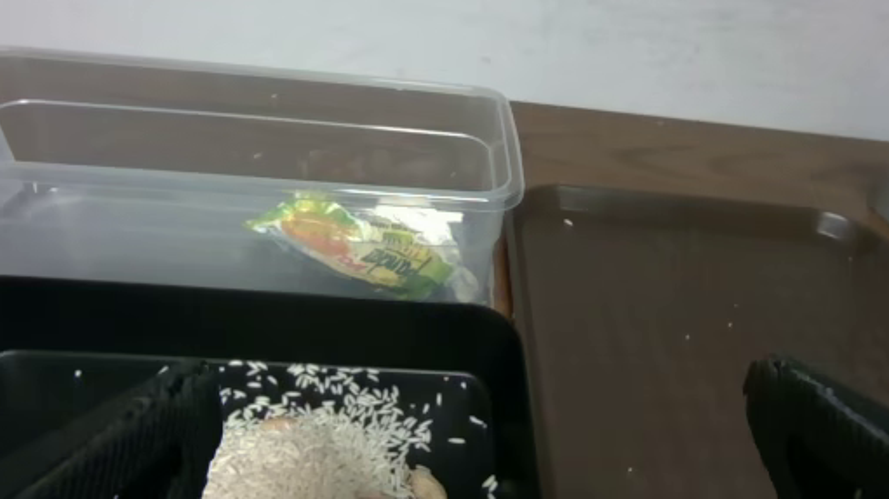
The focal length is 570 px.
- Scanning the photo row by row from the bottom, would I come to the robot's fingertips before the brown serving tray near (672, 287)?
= yes
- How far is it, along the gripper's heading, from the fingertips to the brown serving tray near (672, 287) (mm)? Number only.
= 239
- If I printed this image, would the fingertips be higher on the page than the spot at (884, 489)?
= yes
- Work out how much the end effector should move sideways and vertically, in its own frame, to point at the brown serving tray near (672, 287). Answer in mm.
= right 128 and down 154
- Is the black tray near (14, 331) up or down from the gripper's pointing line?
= down
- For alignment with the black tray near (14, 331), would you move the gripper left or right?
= left
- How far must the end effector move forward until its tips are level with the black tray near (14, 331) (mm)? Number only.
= 143
